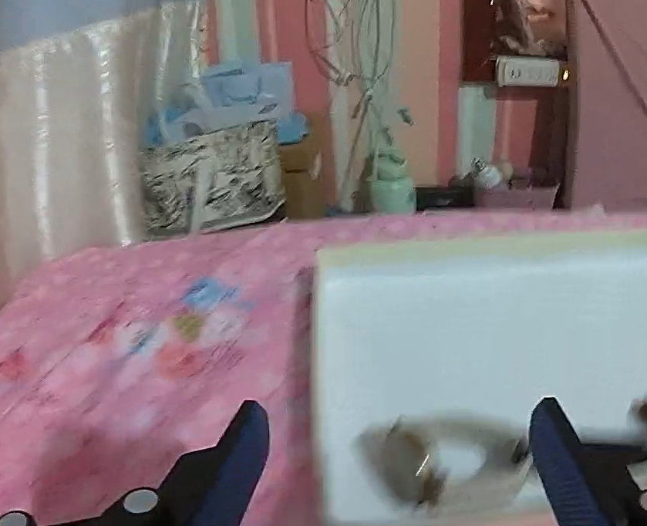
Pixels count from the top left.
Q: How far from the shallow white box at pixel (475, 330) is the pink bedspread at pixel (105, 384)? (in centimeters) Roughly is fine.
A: 27
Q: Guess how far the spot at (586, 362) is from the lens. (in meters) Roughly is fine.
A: 0.29
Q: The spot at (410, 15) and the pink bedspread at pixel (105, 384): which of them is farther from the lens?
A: spot at (410, 15)
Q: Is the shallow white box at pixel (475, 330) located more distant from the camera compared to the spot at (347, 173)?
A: No.
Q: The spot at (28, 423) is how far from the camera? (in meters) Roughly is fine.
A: 0.28
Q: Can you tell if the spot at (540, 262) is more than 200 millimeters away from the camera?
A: Yes.
